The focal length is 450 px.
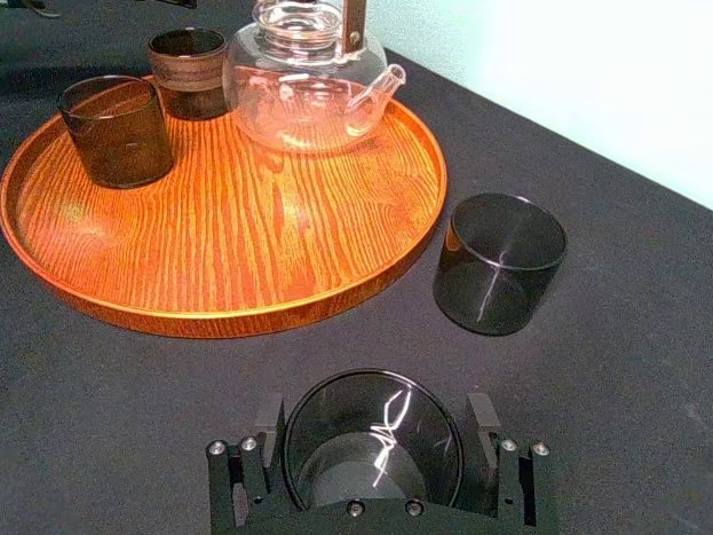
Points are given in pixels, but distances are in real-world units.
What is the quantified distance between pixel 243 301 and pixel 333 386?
0.111 metres

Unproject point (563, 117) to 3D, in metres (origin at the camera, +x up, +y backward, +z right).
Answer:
(0.150, -0.447, 0.207)

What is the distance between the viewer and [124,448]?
21.1cm

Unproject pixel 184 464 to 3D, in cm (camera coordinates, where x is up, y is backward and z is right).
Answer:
(-9.1, -20.7, -8.0)

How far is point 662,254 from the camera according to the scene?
32.9 cm

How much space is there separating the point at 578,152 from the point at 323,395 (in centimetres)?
36.5

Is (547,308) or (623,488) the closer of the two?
(623,488)

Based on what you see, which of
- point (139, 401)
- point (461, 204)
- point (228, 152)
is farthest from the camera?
point (228, 152)

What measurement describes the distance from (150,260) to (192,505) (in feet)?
0.520

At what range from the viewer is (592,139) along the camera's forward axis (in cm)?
43.4

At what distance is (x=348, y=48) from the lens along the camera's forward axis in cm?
33.1

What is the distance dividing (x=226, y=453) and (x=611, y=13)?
0.442 m

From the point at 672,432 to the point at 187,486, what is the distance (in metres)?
0.243

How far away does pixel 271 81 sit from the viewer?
350mm

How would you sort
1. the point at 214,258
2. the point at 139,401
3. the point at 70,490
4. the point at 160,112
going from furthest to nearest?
the point at 160,112
the point at 214,258
the point at 139,401
the point at 70,490

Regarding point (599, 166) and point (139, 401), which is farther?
point (599, 166)

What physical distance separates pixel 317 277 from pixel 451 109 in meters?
0.277

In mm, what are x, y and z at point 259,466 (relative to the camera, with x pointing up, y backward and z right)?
(-65, -146, -32)

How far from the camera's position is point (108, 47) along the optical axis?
0.532m

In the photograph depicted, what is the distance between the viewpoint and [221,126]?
0.415 meters

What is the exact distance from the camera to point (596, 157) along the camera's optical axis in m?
0.420

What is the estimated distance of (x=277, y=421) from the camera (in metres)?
0.163

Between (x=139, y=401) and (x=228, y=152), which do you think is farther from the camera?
(x=228, y=152)
